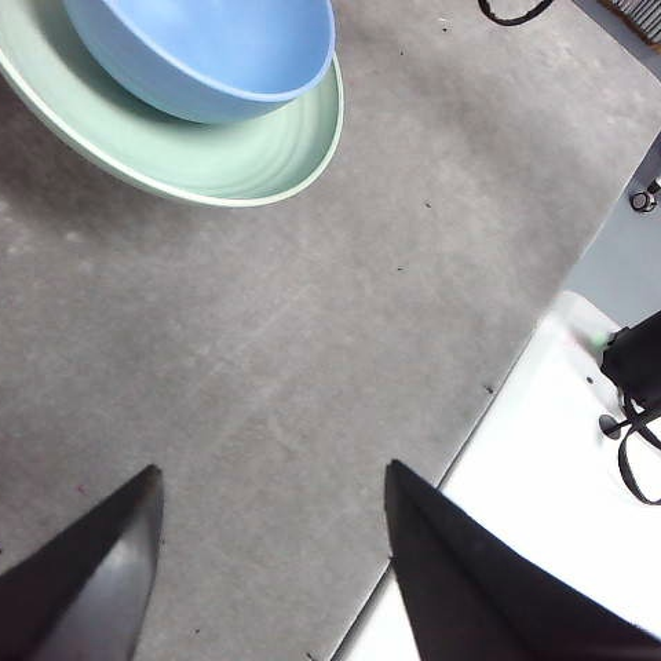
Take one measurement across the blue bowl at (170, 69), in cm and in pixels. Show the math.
Actual size ≈ 12.4 cm
Edges: (98, 61), (329, 61)
Size in pixels = 329 - 98 = 231 px
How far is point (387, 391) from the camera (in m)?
0.404
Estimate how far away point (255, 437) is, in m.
0.353
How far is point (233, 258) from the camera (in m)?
0.404
